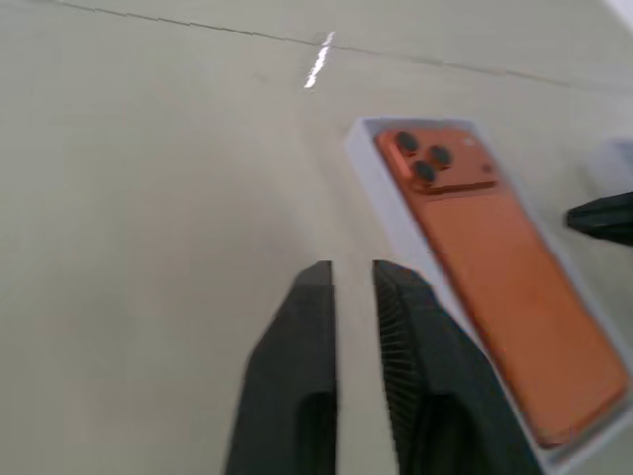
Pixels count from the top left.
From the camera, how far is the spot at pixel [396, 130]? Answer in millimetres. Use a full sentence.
The range from the camera to the spot at pixel [396, 130] is 206 millimetres.
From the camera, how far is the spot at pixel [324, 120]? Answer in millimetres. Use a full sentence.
The range from the camera to the spot at pixel [324, 120] is 211 millimetres.
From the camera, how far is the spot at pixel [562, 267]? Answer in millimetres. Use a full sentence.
The range from the camera to the spot at pixel [562, 267] is 199 millimetres.
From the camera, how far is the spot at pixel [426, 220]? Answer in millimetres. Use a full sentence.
The range from the camera to the spot at pixel [426, 220] is 182 millimetres.
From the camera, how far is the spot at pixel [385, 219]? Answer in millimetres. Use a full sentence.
The range from the camera to the spot at pixel [385, 219] is 189 millimetres.
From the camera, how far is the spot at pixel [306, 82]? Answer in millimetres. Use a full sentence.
The range from the camera to the spot at pixel [306, 82] is 222 millimetres.
